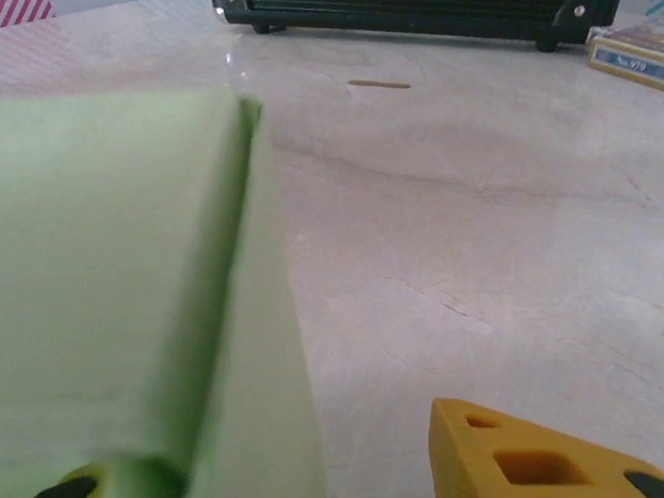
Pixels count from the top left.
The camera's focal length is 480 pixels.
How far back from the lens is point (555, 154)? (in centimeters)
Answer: About 23 centimeters.
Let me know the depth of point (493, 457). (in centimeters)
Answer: About 7 centimeters.
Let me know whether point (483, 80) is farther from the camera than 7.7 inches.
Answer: Yes.
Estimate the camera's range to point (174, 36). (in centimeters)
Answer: About 41 centimeters.
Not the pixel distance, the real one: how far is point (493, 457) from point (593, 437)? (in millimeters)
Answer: About 72 millimeters.
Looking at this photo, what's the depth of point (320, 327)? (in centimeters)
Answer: About 16 centimeters.
